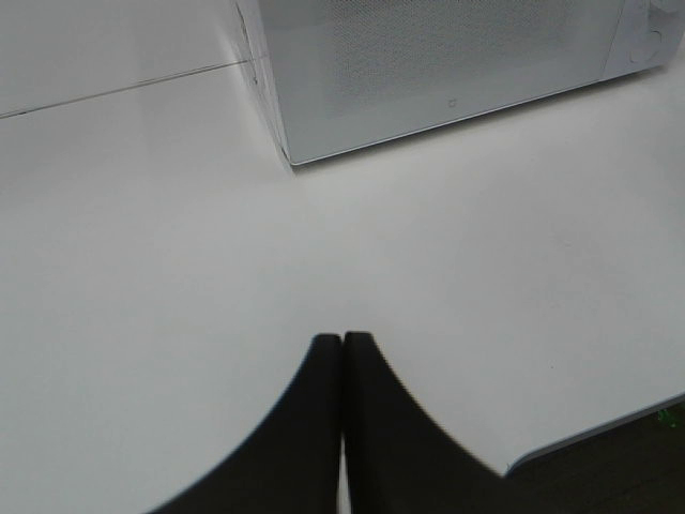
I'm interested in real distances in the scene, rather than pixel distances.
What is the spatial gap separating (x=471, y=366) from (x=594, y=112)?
1.125ft

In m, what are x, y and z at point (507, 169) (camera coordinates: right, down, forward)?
(0.166, -0.064, 0.526)

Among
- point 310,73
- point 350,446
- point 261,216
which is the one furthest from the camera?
point 261,216

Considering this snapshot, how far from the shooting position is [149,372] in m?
0.410

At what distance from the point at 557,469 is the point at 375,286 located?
187 mm

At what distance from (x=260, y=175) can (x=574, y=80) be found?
0.355 meters

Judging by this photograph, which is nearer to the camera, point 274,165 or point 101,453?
point 101,453

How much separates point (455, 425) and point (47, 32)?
2.706ft

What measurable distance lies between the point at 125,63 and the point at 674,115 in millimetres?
680

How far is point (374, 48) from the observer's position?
468 millimetres

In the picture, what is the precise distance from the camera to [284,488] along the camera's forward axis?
63 millimetres

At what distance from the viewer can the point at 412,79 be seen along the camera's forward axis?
504 mm

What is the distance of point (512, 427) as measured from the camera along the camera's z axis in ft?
1.174

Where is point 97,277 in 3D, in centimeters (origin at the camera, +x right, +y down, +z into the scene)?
(-21.8, 4.0, 47.9)

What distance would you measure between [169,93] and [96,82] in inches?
4.43

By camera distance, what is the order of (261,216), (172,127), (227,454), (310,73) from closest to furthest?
(227,454), (310,73), (261,216), (172,127)

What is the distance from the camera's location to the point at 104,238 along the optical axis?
0.512 m

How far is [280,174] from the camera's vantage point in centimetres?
55.3

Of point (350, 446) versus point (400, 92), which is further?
point (400, 92)

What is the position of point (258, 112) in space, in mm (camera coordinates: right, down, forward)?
(-98, -144, 631)

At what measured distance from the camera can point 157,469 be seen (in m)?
0.359

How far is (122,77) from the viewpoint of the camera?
0.712 meters

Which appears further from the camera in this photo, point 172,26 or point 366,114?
point 172,26
